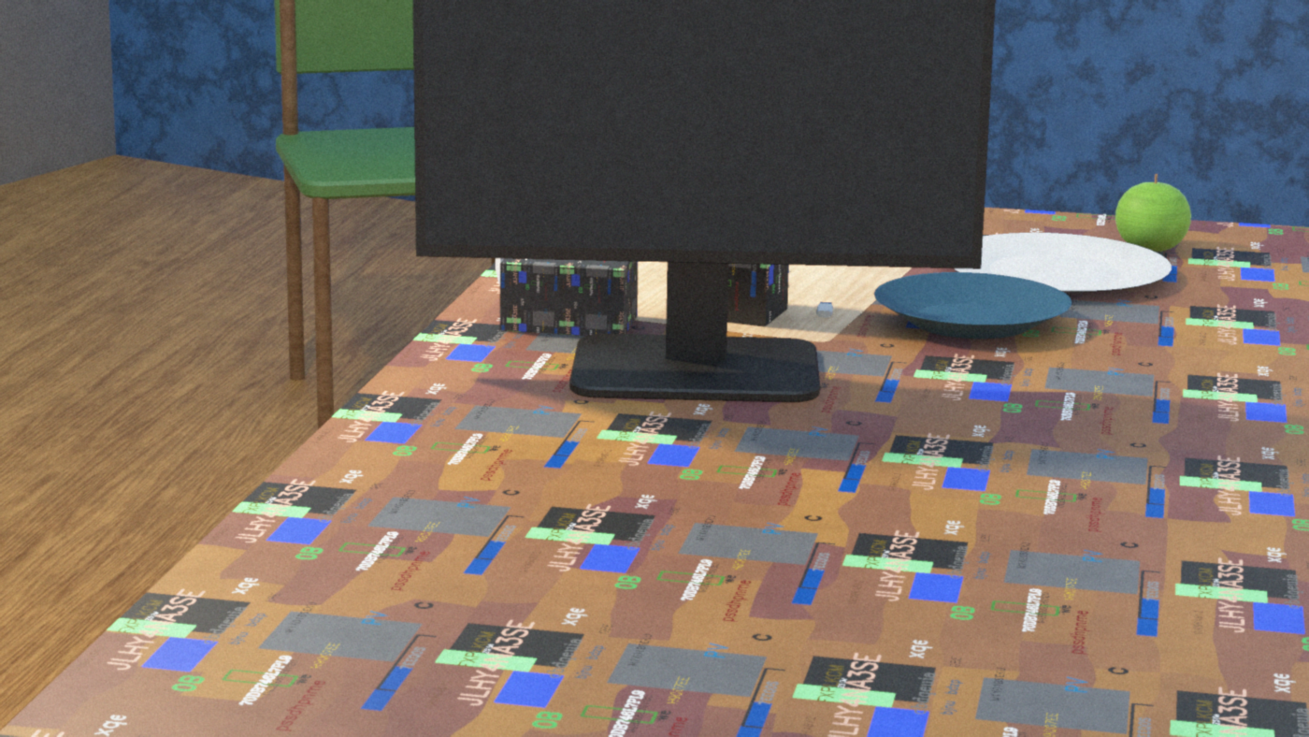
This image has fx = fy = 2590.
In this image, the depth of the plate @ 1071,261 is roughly 9ft.
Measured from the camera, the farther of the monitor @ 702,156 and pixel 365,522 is the monitor @ 702,156.
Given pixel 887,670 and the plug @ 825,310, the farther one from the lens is the plug @ 825,310.
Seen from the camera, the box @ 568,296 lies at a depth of 8ft.
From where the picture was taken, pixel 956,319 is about 8ft away.
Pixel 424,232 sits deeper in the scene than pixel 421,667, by 2ft.
